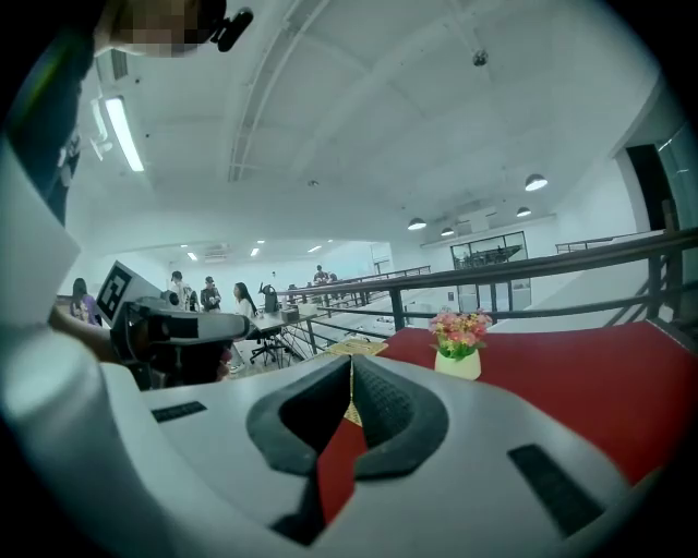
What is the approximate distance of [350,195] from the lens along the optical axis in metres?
4.638

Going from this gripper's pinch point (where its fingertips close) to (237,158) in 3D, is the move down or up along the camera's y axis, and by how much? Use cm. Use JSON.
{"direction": "up", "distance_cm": 212.1}

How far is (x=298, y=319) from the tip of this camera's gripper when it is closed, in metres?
1.654

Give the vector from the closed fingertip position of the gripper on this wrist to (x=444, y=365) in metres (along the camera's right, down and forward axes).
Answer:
(0.265, 0.199, 0.268)

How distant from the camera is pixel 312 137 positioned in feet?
8.084

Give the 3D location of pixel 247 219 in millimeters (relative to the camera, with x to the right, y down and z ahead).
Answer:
(-2162, -1137, 3025)

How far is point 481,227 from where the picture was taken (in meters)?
4.962

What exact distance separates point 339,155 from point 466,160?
327.4 cm

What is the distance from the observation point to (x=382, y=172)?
3899mm

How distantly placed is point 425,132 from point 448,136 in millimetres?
571

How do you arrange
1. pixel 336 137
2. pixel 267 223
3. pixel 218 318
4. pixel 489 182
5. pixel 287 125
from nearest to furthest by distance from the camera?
pixel 218 318, pixel 287 125, pixel 336 137, pixel 267 223, pixel 489 182

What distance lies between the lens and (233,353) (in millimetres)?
2030

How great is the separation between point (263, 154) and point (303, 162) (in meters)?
0.861

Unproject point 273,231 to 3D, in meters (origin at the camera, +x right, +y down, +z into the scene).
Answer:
(-1.699, -0.932, 3.381)

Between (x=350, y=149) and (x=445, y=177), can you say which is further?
(x=445, y=177)

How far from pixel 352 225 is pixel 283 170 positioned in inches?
94.39

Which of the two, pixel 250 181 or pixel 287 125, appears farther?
pixel 250 181

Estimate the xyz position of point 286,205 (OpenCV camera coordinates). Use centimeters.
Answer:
(-148.8, -160.1, 353.6)

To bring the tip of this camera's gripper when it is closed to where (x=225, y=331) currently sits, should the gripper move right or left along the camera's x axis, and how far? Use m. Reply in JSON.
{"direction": "left", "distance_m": 0.112}

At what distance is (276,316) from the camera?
1921mm

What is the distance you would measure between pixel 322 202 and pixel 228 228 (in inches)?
93.29

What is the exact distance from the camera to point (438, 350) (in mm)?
403

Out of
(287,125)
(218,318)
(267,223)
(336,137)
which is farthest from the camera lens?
(267,223)

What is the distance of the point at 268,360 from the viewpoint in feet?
7.463

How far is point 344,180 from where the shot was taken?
4083mm

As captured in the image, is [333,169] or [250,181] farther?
[333,169]

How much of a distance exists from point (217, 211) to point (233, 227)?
46.6 centimetres
